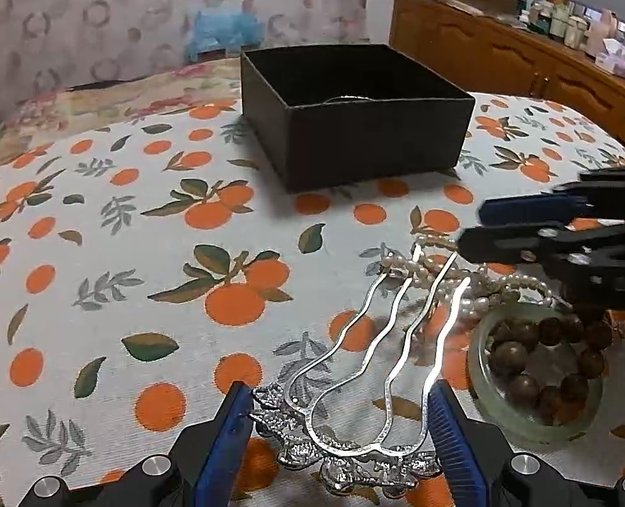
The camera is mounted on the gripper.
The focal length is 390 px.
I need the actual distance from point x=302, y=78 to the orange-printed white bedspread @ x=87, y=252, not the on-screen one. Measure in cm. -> approximately 21.2 cm
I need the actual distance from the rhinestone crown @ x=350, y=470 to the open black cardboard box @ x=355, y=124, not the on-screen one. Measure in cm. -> approximately 17.6 cm
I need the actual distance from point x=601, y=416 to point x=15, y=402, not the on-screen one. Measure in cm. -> approximately 27.1 cm
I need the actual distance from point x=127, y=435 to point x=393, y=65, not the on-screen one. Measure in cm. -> approximately 31.9 cm
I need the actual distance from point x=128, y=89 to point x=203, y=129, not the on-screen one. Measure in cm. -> approximately 112.2 cm
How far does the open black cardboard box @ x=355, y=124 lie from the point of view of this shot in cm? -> approximately 21.4 cm
